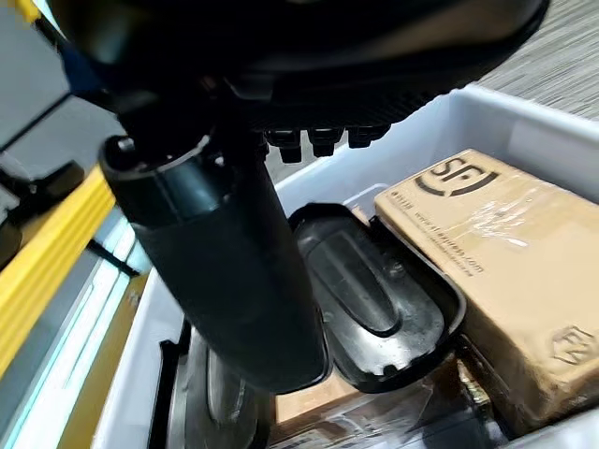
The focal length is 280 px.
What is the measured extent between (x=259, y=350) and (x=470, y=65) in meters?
0.079

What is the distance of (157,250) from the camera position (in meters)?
0.061

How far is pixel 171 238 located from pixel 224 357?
4.2 centimetres

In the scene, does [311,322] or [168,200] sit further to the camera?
[311,322]

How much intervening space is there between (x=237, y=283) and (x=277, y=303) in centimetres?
1.3

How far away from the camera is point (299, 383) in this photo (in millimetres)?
91

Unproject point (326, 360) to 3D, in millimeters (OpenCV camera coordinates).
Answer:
(9, 42, 94)

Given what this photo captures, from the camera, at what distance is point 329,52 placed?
0.046 meters

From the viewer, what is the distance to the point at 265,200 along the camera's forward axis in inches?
2.65

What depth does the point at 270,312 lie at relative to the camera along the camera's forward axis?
0.074 meters

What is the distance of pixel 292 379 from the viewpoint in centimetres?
9.0

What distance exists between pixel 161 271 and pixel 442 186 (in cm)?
22.9

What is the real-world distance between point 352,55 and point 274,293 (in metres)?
0.054

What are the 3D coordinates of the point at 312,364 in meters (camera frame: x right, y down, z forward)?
(0.004, 0.042, 0.090)

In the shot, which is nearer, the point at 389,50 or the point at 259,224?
the point at 389,50

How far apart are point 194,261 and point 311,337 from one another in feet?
0.145

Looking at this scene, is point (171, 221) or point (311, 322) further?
point (311, 322)

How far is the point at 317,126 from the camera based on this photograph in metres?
0.063

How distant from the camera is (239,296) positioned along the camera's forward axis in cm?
6.9

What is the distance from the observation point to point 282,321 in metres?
0.077

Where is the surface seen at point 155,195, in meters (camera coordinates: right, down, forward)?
(-0.027, -0.007, 0.054)
